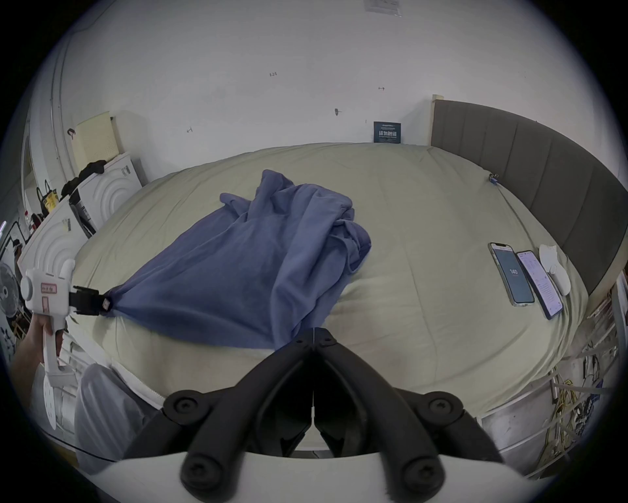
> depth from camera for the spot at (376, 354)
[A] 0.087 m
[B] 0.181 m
[B]
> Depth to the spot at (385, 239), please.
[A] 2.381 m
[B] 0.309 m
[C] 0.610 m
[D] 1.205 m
[B]
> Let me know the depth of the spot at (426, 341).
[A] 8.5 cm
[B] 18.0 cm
[B]
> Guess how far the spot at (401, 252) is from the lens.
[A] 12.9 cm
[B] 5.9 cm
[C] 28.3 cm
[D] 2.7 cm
[C]
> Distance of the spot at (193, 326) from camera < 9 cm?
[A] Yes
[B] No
[B]
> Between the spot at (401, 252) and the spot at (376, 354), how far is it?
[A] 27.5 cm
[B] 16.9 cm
[B]
